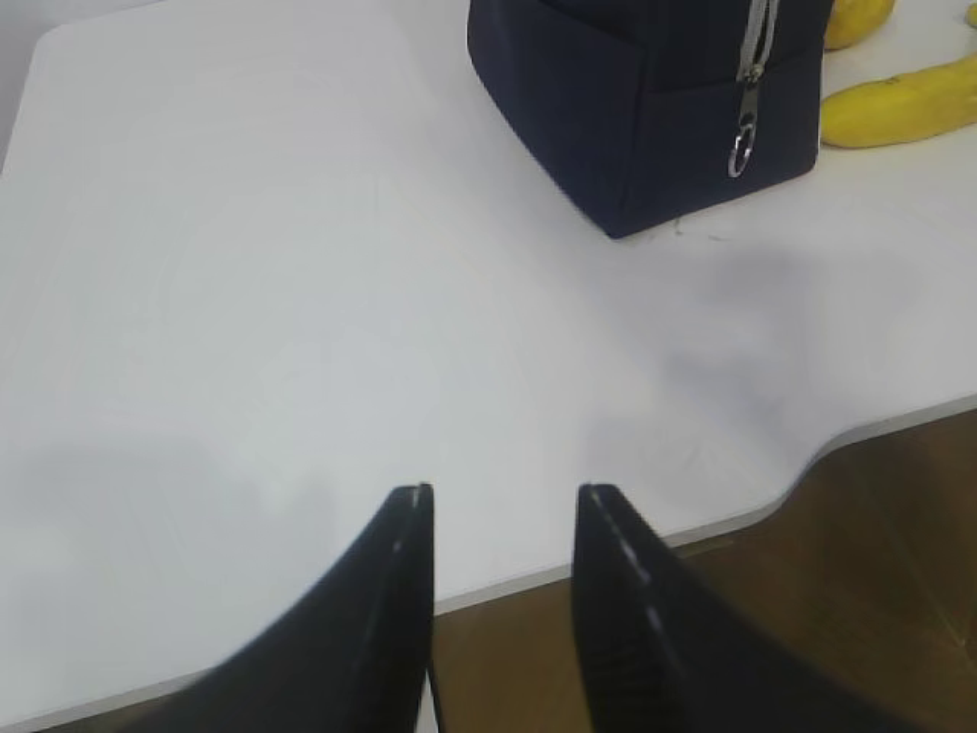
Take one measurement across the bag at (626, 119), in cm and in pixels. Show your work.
Real size ≈ 17.8 cm
Opposite edges: (506, 119), (819, 119)
Apparent size = 819 - 506 = 313 px
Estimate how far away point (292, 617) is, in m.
0.08
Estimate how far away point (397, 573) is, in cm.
8.9
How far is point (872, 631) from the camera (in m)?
0.89
